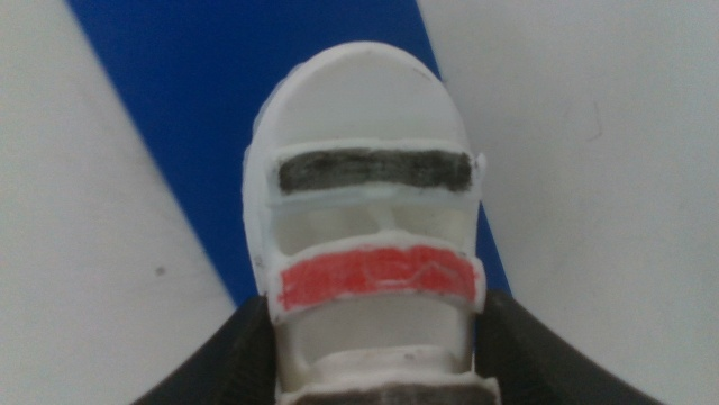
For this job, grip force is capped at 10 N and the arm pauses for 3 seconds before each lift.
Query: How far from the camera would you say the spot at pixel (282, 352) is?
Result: 10.6 cm.
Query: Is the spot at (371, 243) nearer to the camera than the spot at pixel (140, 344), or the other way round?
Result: The spot at (371, 243).
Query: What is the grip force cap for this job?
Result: 10 N
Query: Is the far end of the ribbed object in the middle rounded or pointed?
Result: Rounded
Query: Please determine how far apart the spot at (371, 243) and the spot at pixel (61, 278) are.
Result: 10.9 cm.
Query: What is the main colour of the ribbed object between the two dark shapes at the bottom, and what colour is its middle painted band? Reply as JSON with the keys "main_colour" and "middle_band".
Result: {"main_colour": "white", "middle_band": "red"}
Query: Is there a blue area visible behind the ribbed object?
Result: Yes, a blue area can be seen behind it.
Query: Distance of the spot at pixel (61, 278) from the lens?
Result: 15.5 cm.
